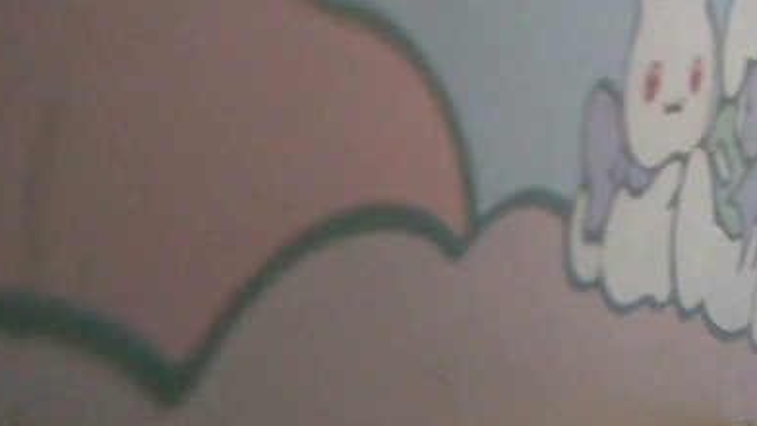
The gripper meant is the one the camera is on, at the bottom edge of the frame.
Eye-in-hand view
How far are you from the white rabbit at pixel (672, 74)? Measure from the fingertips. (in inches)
2.1 inches
